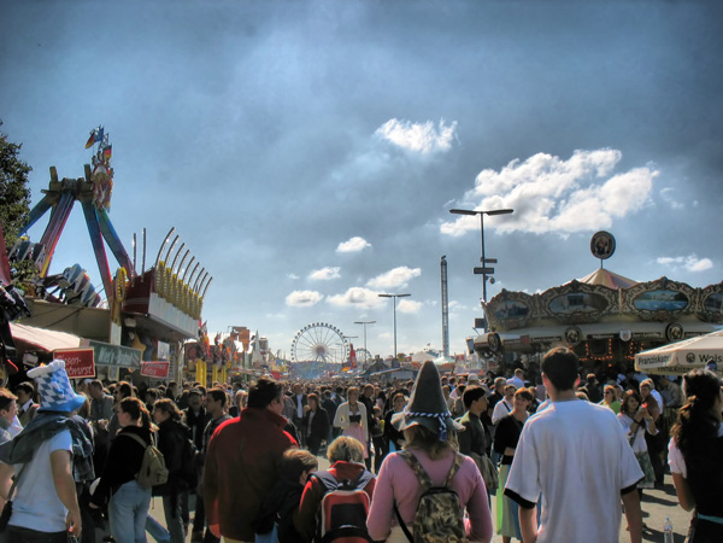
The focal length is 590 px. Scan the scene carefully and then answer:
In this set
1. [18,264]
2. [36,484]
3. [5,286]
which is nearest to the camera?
[36,484]

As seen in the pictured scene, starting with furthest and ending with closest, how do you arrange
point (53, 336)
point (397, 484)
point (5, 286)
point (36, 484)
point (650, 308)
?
point (650, 308) → point (53, 336) → point (5, 286) → point (36, 484) → point (397, 484)

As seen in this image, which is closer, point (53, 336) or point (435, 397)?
point (435, 397)

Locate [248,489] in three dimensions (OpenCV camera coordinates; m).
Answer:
(-0.78, 1.51, 4.12)

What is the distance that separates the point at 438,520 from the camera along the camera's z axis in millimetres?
2801

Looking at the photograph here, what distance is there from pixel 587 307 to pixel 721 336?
17.6 meters

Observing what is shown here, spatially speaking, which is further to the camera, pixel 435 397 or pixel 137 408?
pixel 137 408

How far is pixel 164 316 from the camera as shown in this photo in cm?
2650

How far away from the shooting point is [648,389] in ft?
29.9

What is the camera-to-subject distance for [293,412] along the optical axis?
16.3 metres

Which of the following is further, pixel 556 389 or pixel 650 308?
pixel 650 308

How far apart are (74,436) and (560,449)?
3277 mm

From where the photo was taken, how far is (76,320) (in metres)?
23.2

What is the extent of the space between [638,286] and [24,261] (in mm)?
25760

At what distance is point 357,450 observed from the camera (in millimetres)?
3748

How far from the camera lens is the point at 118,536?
4.96 m

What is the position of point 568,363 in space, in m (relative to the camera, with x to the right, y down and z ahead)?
(1.11, 0.50, 3.19)

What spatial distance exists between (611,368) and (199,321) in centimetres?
2474

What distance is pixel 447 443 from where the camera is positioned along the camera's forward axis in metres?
3.09

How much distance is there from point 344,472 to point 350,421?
6477 mm

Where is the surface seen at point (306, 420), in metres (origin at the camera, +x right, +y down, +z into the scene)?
(-1.39, 3.78, 15.05)

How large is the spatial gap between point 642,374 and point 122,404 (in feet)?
71.9

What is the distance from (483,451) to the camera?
669cm
